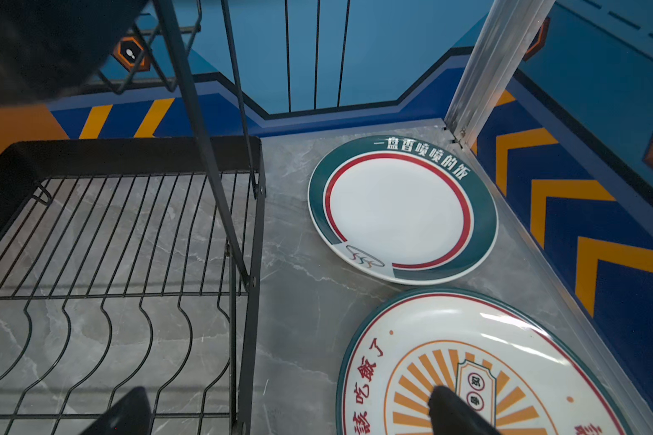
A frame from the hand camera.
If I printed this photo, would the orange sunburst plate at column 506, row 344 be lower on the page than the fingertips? No
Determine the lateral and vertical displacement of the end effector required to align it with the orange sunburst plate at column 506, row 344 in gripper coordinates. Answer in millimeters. Right by 183mm, then down by 92mm
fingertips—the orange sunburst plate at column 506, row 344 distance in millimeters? Approx. 237mm
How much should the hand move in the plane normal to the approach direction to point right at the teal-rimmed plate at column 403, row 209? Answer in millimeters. Right by 131mm, then down by 28mm
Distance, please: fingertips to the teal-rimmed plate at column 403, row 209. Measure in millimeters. Approx. 285mm
